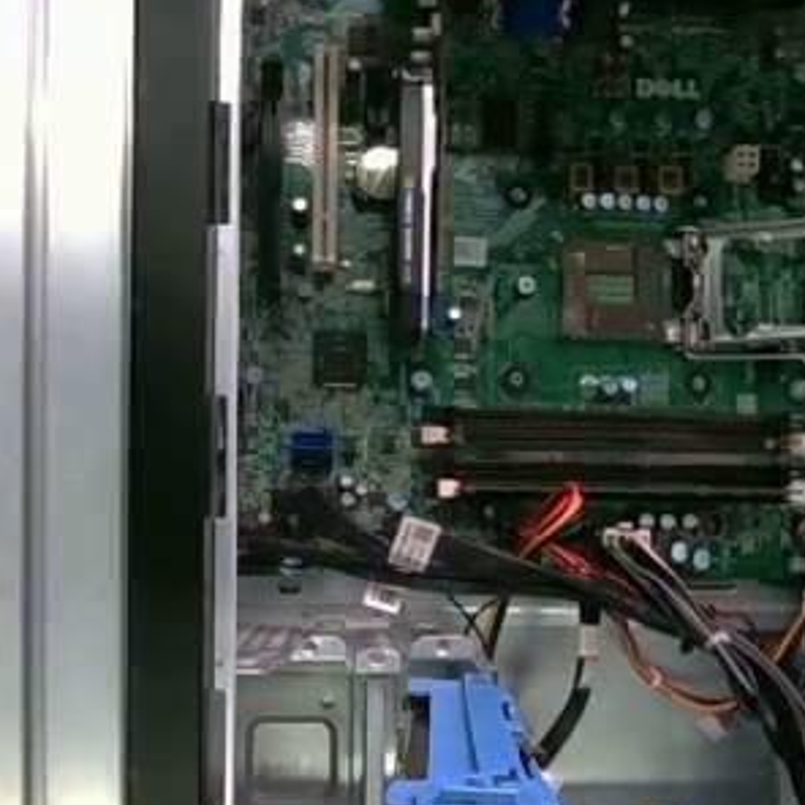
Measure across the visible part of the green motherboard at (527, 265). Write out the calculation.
True span ≈ 19.6 cm
Edge pixels: (514, 515), (541, 32)
Span in the image = √((541 - 514)² + (515 - 32)²) = 484 px
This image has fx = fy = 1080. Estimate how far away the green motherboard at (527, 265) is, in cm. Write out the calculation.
Depth = focal length · true span / span in the image = 1080 · 19.6 / 484 = 43.7 cm
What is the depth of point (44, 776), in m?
0.441
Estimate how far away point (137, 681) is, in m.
0.272
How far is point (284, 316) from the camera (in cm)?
42.8
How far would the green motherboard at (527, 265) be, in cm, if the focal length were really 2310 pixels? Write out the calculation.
Depth = focal length · true span / span in the image = 2310 · 19.6 / 484 = 93.5 cm
